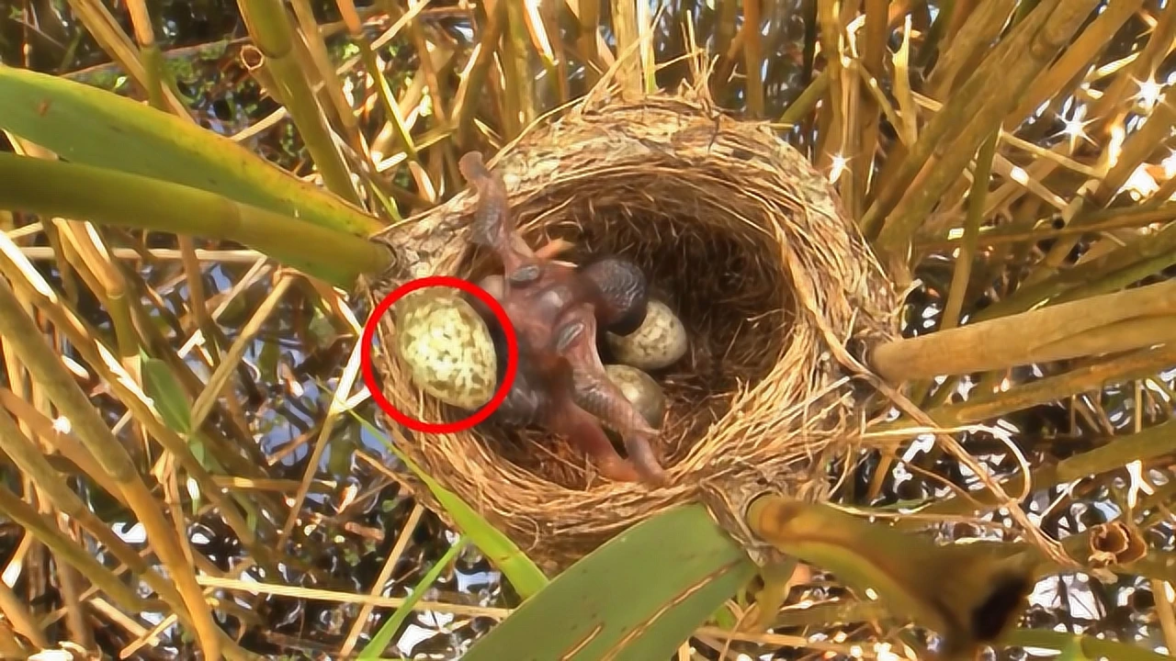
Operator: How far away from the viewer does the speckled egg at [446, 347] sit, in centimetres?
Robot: about 19.9 centimetres
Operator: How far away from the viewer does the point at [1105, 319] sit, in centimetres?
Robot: about 13.7 centimetres
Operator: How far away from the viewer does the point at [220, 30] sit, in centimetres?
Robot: about 25.3 centimetres
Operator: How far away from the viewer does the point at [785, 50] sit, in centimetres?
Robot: about 23.6 centimetres
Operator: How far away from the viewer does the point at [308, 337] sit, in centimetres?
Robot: about 24.3 centimetres
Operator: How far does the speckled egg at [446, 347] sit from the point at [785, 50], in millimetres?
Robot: about 80 millimetres
